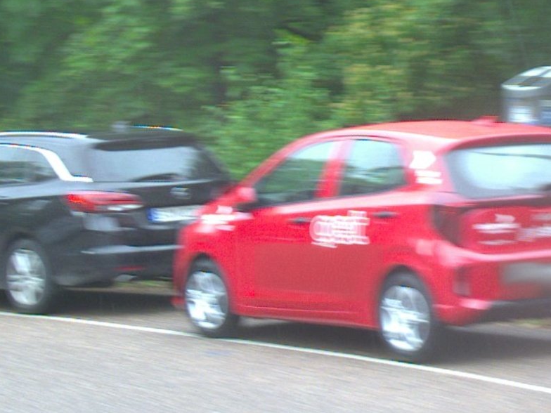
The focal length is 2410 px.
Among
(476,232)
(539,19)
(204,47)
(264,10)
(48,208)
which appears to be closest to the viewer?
(476,232)

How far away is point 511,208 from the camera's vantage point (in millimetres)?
14785

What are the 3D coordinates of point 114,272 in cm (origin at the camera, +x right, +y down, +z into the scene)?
(-127, 52, 1891)

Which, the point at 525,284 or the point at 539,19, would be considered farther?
the point at 539,19

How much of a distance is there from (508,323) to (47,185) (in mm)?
5982

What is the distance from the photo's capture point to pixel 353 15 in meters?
28.4

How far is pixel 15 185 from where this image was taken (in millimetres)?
20138

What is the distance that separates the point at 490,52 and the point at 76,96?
8.64 m

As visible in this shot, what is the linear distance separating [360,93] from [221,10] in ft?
5.78

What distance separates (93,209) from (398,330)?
4232 millimetres

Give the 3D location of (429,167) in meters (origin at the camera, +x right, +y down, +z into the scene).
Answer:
(0.97, -0.24, 15.07)

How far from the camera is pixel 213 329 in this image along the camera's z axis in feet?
56.9

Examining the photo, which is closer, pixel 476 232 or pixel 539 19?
pixel 476 232

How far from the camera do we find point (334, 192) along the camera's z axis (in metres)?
15.8

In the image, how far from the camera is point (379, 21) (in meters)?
23.8

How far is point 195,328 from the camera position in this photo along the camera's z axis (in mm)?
17651

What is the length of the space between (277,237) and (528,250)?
7.00 feet

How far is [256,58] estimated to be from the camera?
25.3 m

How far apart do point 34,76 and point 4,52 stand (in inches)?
20.9

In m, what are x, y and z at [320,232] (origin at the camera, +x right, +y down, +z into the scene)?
(0.30, 0.17, 15.91)

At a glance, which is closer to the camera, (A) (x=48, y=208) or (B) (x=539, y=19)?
(A) (x=48, y=208)

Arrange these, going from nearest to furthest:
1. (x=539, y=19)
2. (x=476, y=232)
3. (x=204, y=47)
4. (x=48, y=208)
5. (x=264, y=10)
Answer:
1. (x=476, y=232)
2. (x=48, y=208)
3. (x=539, y=19)
4. (x=204, y=47)
5. (x=264, y=10)

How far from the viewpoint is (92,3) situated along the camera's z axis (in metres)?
30.7
